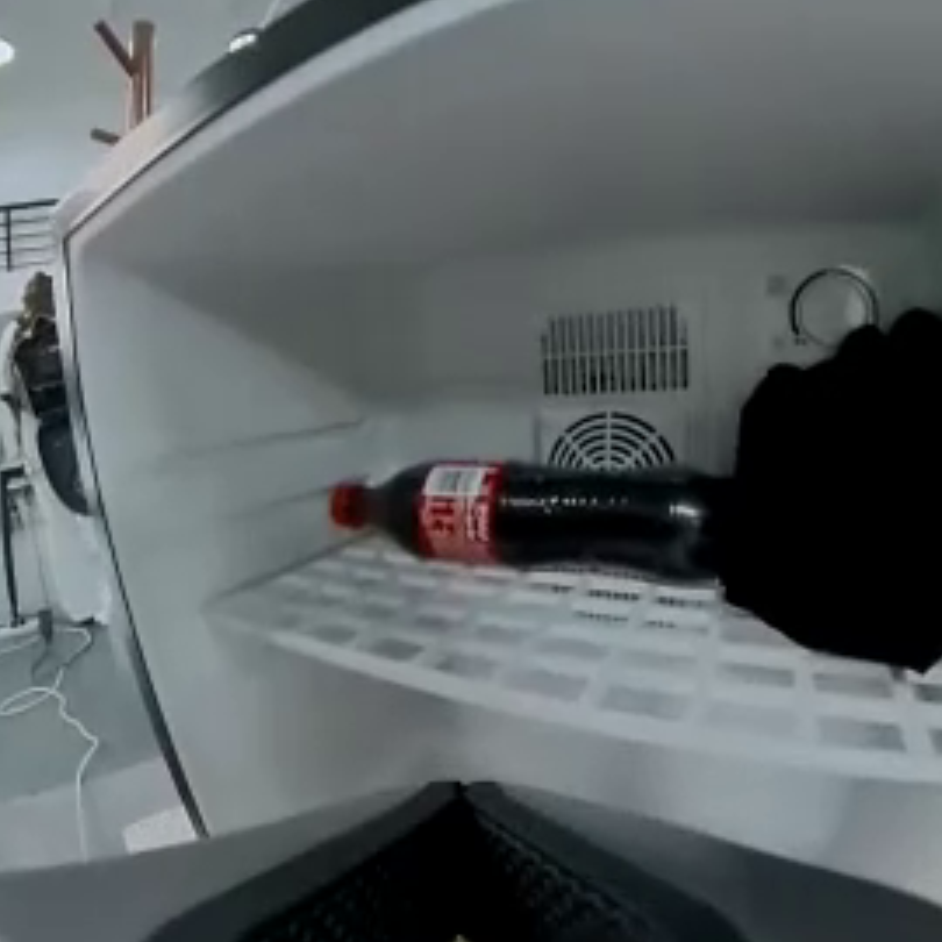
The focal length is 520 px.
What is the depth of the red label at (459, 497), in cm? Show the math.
Actual size ≈ 5.1 cm
Edge pixels: (454, 558), (463, 464)
Size in the image = √((463 - 454)² + (558 - 464)²) = 94 px
Depth = focal length × actual size / size in the image = 520 × 5.1 / 94 = 28.2 cm
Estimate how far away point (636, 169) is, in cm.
17.9
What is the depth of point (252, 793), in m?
0.302
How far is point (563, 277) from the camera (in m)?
0.294
